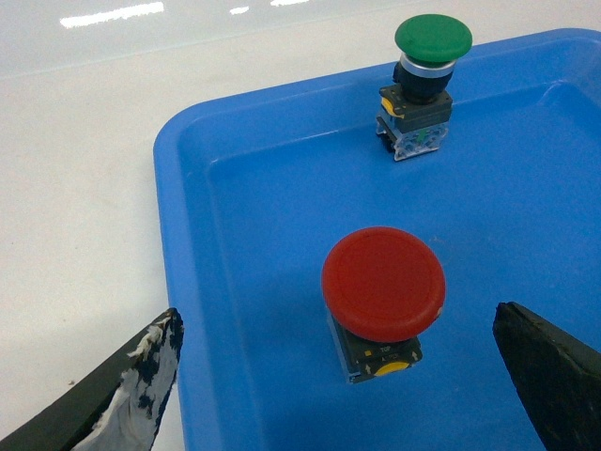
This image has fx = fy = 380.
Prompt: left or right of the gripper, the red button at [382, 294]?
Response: Should be right.

